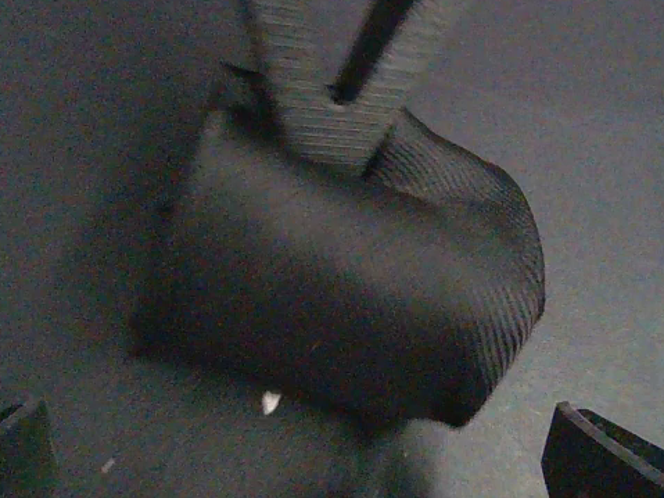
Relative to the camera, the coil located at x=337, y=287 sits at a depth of 4 in.
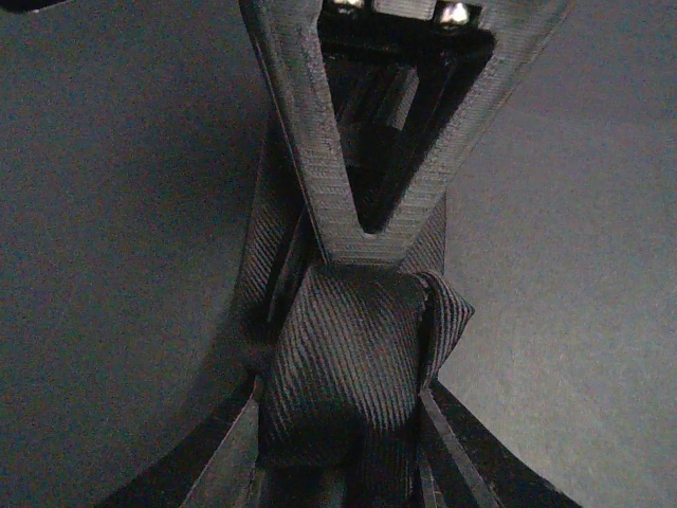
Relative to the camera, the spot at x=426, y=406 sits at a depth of 3 in.
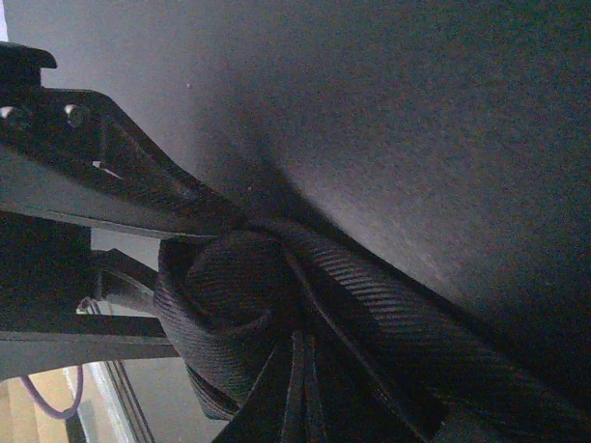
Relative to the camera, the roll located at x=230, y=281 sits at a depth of 4 in.
